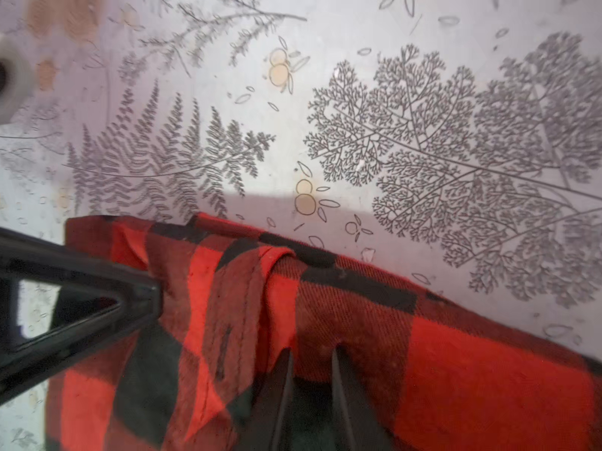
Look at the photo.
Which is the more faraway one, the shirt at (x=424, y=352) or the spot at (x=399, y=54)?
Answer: the spot at (x=399, y=54)
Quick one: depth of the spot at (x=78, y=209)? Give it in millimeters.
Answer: about 183 millimeters
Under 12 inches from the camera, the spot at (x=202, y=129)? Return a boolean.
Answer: true
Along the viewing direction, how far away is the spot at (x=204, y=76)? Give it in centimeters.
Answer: about 13.7 centimeters
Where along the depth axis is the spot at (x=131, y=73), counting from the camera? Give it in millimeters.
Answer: about 156 millimeters
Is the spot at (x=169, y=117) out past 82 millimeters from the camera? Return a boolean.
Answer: true
